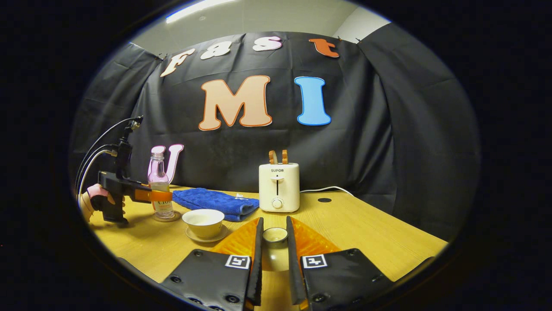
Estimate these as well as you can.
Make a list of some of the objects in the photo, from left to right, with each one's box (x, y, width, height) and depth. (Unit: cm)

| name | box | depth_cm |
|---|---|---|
| decorative letter | [147, 144, 37, 40] | 68.1 |
| blue towel | [173, 188, 86, 34] | 35.0 |
| white bowl | [182, 209, 43, 29] | 24.1 |
| decorative letter | [199, 75, 73, 55] | 64.6 |
| white toaster | [259, 163, 41, 50] | 41.1 |
| decorative letter | [295, 76, 36, 50] | 64.0 |

